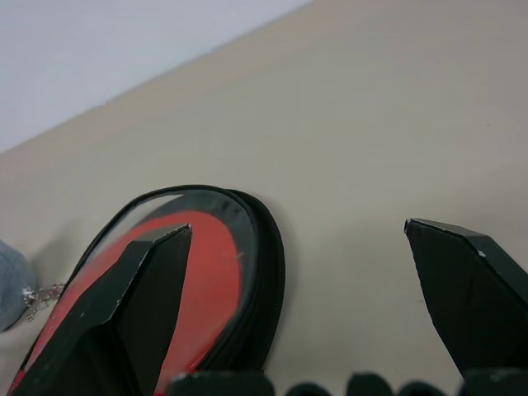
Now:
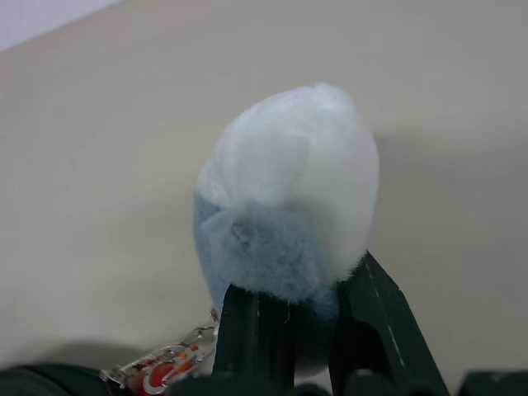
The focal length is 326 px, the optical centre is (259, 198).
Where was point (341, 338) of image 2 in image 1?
on the gripper
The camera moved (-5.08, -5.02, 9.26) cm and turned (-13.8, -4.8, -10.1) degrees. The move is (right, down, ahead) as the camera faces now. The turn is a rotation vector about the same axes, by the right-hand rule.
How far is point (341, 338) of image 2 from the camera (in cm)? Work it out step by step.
In image 1: it moves with the camera, so can't triangulate
Depth by eye ≈ 6.3 cm
